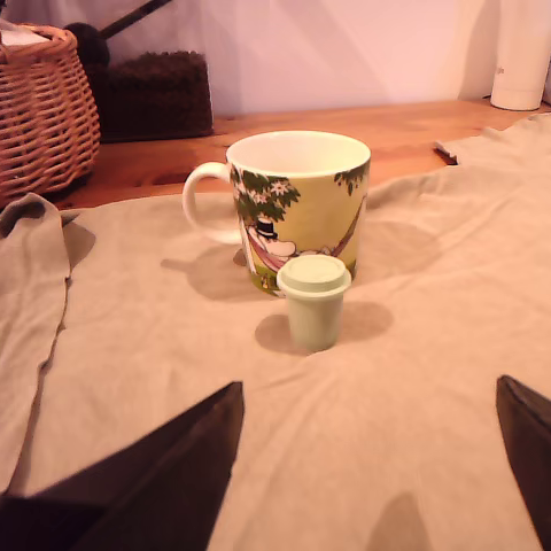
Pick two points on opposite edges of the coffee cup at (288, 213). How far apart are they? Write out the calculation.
Real size: about 10.7 cm
Edge pixels: (185, 213), (363, 213)
Apparent size = 363 - 185 = 178 px
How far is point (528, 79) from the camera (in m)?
0.710
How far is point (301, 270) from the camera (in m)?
0.254
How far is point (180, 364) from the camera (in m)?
0.252
